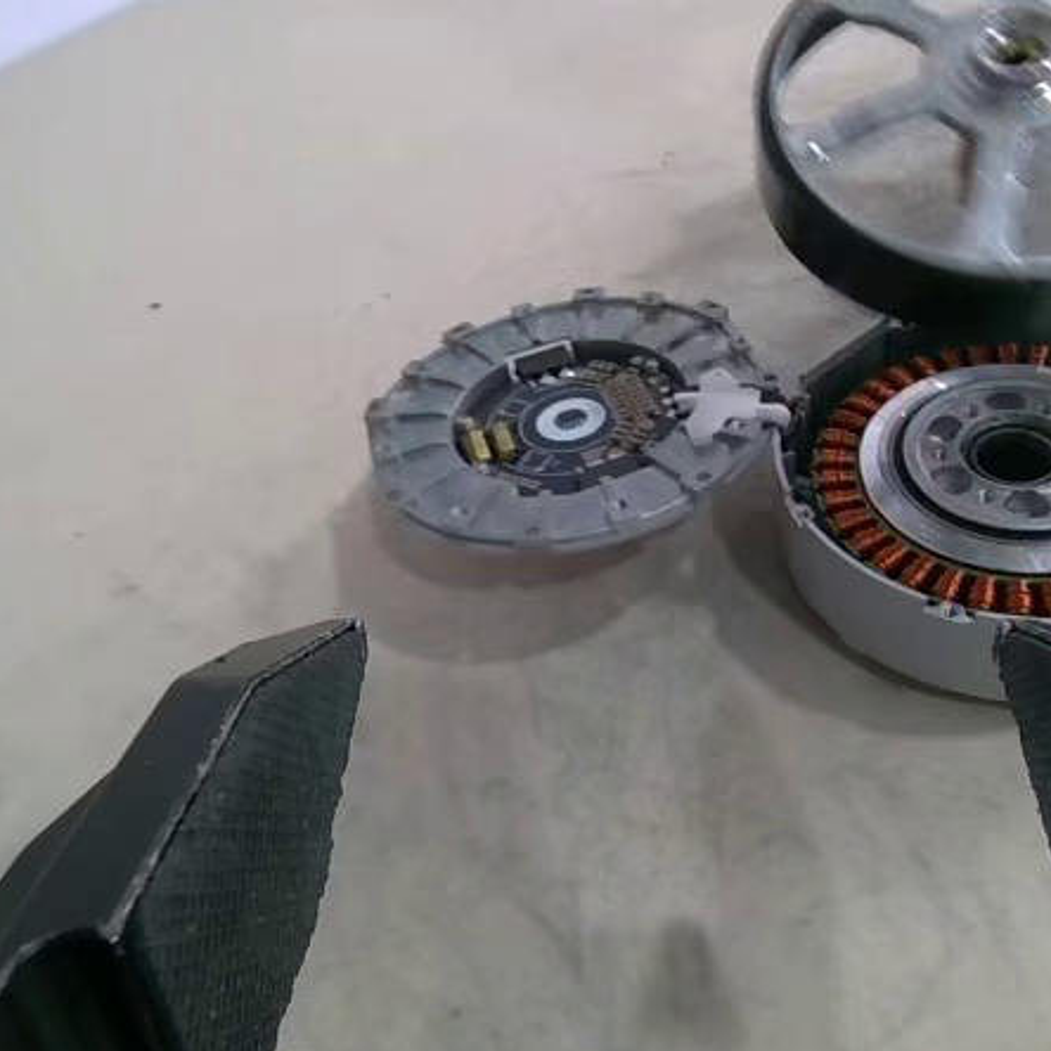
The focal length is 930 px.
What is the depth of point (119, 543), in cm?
26.1
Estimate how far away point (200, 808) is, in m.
0.065
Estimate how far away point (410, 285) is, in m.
0.322
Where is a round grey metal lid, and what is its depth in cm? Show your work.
Pixel: (576, 424)
Edge pixels: (374, 475), (766, 374)
Apparent size = sqrt((766 - 374)^2 + (475 - 374)^2) = 405 px
Physical size ≈ 9.0 cm
Depth = focal length * physical size / apparent size = 930 * 9.0 / 405 = 20.7 cm
